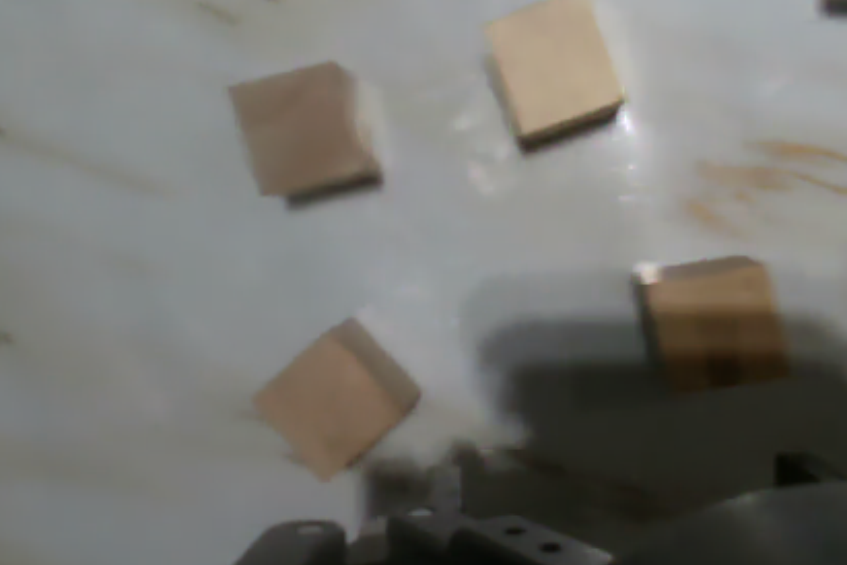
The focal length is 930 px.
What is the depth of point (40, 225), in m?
0.281
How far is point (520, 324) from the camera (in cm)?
26.7
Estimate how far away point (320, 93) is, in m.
0.239
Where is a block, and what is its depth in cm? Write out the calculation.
Pixel: (341, 396)
Opposite edges: (289, 443), (386, 354)
Size in pixels = sqrt((386 - 289)^2 + (443 - 354)^2) = 132 px
Real size: about 3.6 cm
Depth = focal length * real size / size in pixels = 930 * 3.6 / 132 = 25.4 cm
